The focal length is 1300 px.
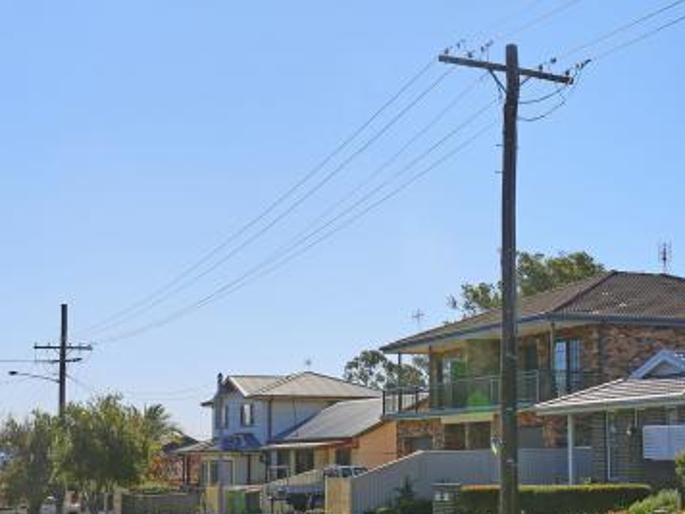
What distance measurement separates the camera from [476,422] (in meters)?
48.7

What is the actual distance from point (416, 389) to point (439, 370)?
1.77 m

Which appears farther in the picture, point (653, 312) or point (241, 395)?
point (241, 395)

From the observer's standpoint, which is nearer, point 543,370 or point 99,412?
point 543,370

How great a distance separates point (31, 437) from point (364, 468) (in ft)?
95.5

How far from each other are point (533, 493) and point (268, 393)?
3966cm

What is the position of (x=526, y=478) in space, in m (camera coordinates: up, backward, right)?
(-6.86, -39.58, 5.68)

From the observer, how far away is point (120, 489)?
66.0 metres

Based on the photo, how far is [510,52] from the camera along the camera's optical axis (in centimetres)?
2665

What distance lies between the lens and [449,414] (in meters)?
47.5

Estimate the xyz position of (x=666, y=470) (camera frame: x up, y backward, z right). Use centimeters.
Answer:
(-545, -3230, 826)

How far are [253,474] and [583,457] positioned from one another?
1412 inches

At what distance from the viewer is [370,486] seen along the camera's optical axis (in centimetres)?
4046

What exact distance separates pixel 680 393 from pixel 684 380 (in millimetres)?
1986

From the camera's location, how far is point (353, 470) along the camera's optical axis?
5037 centimetres

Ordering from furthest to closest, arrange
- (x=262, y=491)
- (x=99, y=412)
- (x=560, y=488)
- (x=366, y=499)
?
1. (x=99, y=412)
2. (x=262, y=491)
3. (x=366, y=499)
4. (x=560, y=488)

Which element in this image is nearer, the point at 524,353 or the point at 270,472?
the point at 524,353

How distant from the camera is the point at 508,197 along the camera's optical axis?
25.8m

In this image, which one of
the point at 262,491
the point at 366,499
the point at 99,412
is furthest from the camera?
the point at 99,412

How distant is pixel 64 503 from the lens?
77982 mm

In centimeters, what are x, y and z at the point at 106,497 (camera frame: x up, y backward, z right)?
(-1343, -7298, -1310)

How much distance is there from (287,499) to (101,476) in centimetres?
1595

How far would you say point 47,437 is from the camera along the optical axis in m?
75.9
